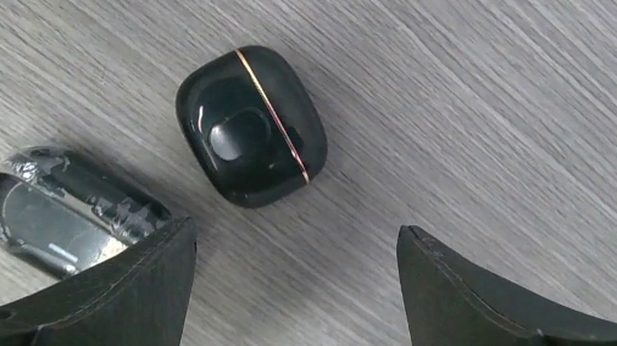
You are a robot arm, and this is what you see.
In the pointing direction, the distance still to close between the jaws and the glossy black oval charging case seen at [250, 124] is 3.4 centimeters.
